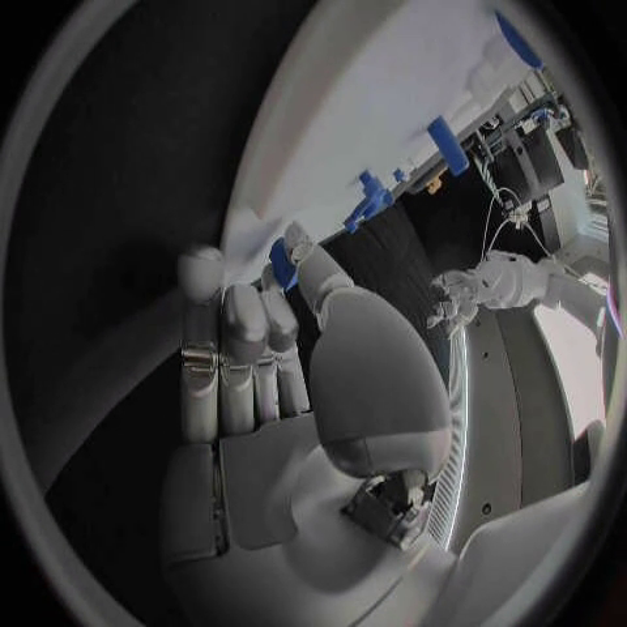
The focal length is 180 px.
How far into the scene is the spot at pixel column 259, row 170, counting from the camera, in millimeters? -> 50
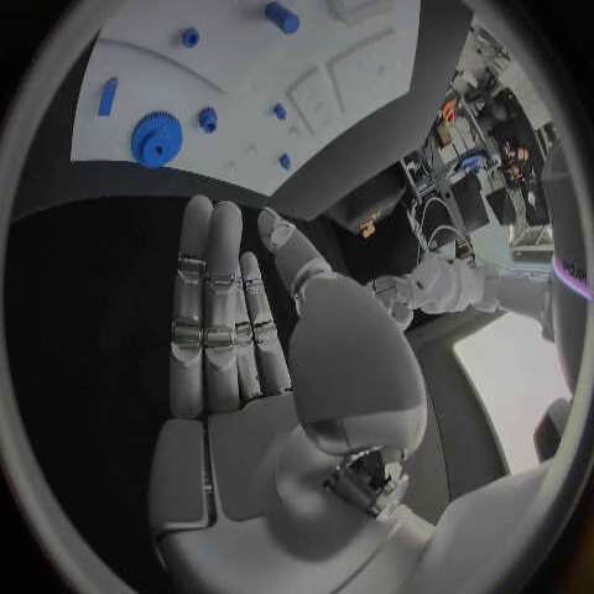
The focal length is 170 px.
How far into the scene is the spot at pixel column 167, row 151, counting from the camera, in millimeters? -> 128
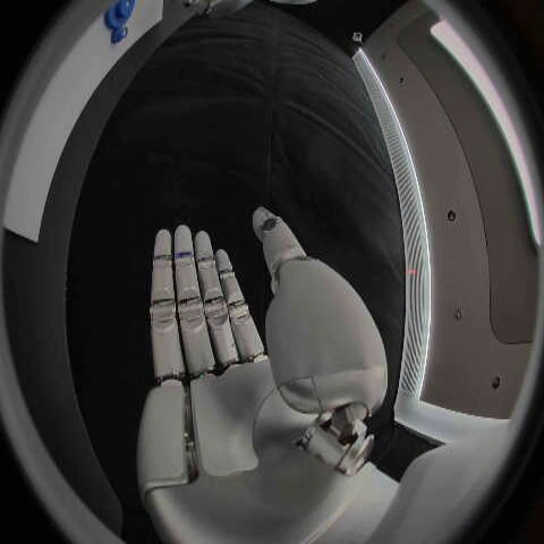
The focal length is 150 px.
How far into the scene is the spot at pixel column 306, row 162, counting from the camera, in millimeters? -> 598
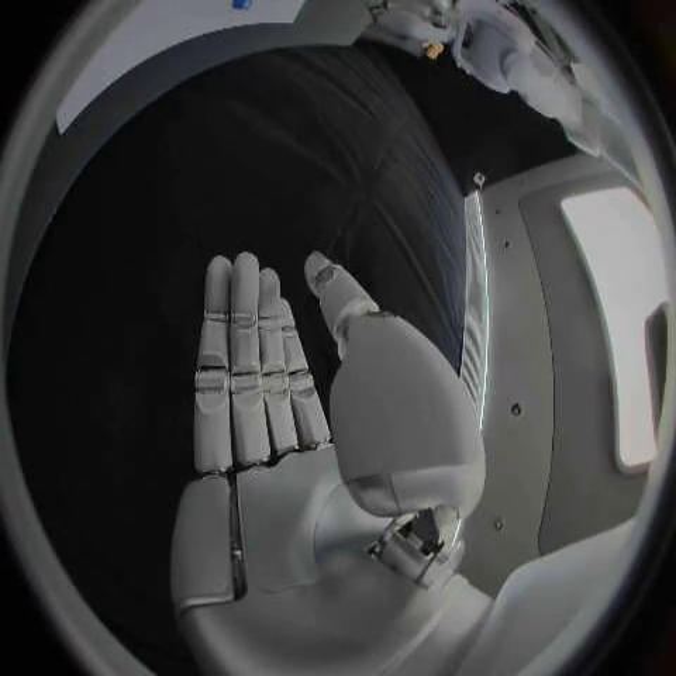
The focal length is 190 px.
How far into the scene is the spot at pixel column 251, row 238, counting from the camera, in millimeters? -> 467
